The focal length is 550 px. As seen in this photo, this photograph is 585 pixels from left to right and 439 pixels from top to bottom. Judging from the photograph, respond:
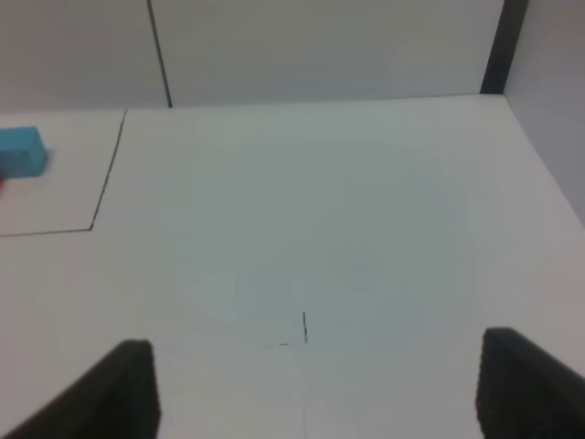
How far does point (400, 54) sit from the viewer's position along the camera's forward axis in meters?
0.674

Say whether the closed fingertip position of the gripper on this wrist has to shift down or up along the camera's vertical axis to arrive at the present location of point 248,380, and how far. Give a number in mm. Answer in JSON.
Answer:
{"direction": "down", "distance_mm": 87}

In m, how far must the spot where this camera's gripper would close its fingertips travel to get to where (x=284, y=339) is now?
0.323

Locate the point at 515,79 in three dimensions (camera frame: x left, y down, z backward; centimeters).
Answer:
(-27.5, -17.6, -68.2)

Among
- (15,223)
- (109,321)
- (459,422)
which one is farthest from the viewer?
(15,223)

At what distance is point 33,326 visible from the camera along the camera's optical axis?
455 mm

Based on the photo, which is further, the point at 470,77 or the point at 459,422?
the point at 470,77

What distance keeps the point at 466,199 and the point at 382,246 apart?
112 mm

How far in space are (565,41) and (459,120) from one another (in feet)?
0.473

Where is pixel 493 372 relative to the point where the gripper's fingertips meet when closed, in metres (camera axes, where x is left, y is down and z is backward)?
(-0.035, -0.001, 0.010)

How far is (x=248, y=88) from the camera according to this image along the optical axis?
69.3cm

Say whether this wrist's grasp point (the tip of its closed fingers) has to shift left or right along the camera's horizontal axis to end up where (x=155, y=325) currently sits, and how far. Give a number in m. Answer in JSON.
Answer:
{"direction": "left", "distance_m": 0.115}

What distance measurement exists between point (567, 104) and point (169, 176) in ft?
1.369

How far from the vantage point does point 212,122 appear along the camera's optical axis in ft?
2.245

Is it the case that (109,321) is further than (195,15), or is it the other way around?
(195,15)

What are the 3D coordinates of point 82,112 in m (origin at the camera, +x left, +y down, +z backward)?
(0.264, -0.140, -0.706)

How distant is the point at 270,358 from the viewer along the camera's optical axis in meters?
0.424

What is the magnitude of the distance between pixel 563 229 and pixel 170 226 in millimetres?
374

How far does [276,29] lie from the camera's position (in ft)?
2.104

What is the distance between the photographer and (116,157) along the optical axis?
0.634m

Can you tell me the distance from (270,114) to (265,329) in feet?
1.094

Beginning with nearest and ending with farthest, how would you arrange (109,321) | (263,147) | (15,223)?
(109,321)
(15,223)
(263,147)

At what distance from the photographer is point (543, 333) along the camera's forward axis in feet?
1.421

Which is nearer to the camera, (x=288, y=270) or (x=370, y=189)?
(x=288, y=270)

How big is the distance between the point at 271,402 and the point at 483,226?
0.268 m

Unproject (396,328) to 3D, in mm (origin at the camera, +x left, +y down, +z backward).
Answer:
(-85, 85, -441)

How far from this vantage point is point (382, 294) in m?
0.468
